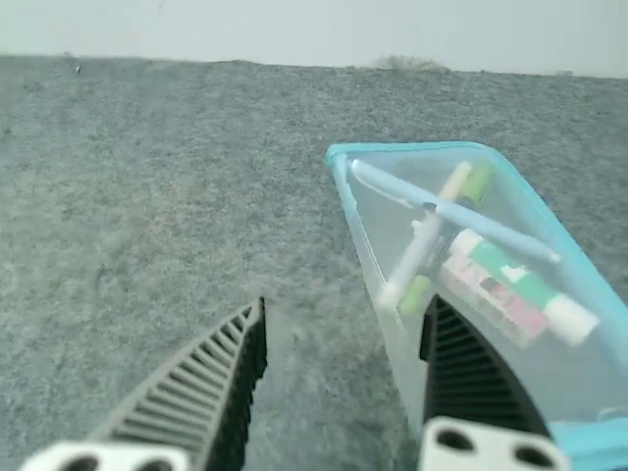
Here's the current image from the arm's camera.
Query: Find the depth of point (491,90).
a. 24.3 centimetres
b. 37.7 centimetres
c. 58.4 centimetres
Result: b
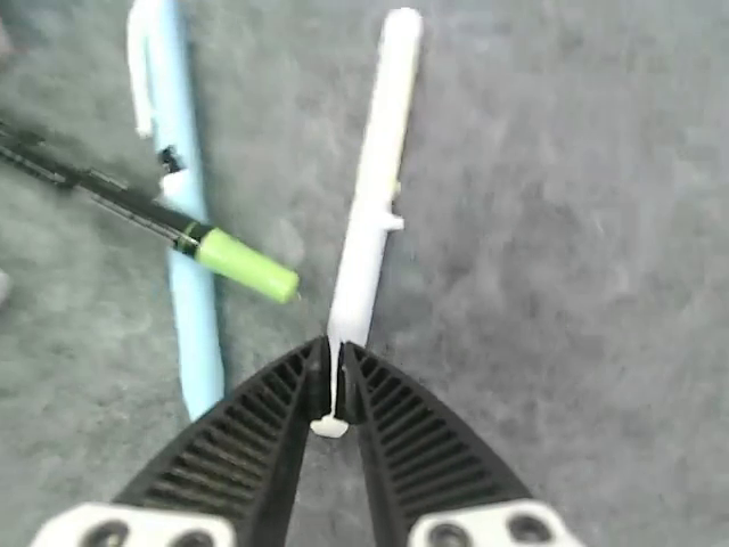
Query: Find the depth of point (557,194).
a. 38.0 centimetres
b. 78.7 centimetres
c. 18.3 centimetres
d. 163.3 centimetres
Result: c
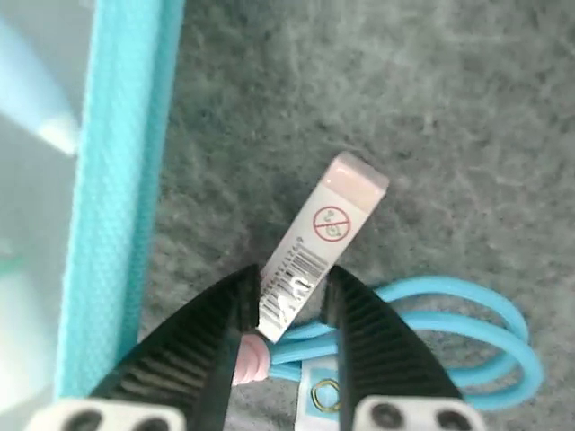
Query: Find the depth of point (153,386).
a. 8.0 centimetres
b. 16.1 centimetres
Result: a
